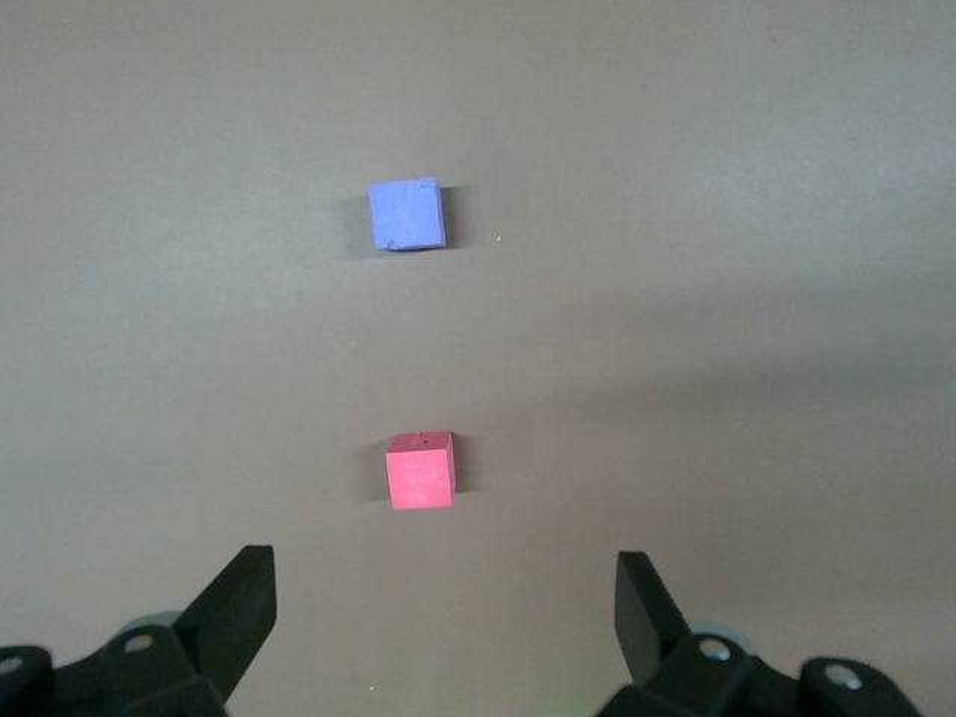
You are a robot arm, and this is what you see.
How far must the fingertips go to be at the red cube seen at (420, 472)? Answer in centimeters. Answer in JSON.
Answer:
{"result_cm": 40.4}
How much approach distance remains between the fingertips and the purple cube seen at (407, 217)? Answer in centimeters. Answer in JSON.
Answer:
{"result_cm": 37.3}
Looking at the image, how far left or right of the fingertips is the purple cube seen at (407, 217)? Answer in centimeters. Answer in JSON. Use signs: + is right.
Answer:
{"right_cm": -5.9}
